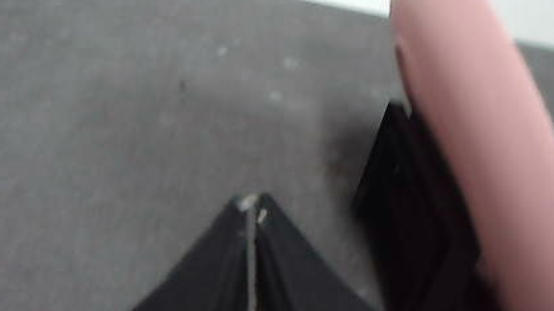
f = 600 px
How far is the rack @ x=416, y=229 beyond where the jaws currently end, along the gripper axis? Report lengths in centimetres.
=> Estimated 14.3 centimetres.
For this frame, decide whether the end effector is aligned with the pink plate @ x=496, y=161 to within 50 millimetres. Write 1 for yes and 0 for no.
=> 0
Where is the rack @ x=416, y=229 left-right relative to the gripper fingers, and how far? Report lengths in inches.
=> About 3.1 inches right.
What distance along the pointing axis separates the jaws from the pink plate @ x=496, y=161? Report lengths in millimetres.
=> 86 millimetres forward.
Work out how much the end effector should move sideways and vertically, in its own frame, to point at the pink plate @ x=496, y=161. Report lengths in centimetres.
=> Move 8.6 centimetres right and 3.5 centimetres down.
